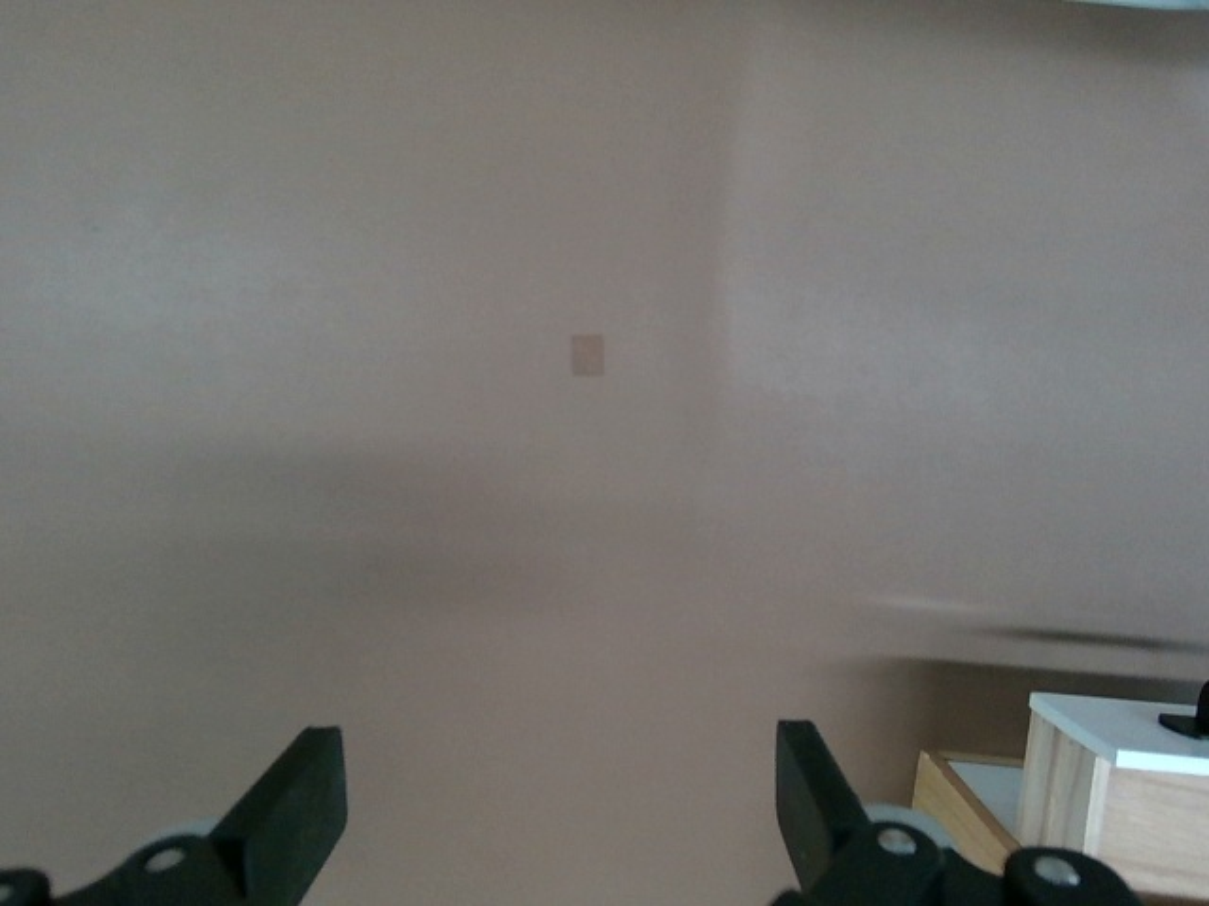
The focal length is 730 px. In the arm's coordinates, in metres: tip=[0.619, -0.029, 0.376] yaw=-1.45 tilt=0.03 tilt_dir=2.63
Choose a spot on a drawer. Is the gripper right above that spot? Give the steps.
Drawer: at (1115, 729)
Where the gripper would land: (605, 489)
Error right in the image ≈ 0.280 m
Error up in the image ≈ -0.114 m
Image right, in the arm's axes = (cos(yaw), sin(yaw)) = (cos(-1.45), sin(-1.45)) = (0.121, -0.993)
Image up, in the arm's axes = (-sin(yaw), cos(yaw)) = (0.993, 0.121)
Move = error right * image right + error up * image up = 0.280 * (0.121, -0.993) + (-0.114) * (0.993, 0.121) = (-0.079, -0.292) m
Goal = tip + move = (0.619, -0.029) + (-0.079, -0.292) = (0.540, -0.321) m
Distance to move = sqrt((-0.079)^2 + (-0.292)^2) = 0.302 m
Lined up (within 0.02 m)? 0.302 >= 0.02, so no
